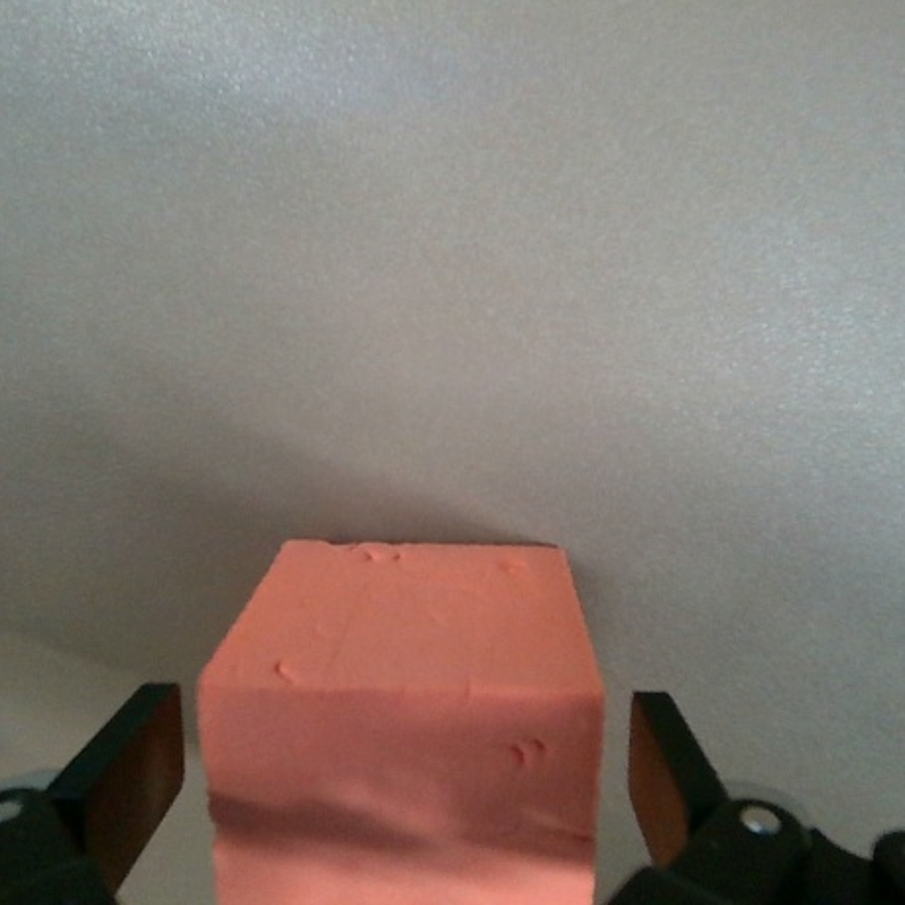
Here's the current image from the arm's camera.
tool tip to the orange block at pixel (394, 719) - 0.054 m
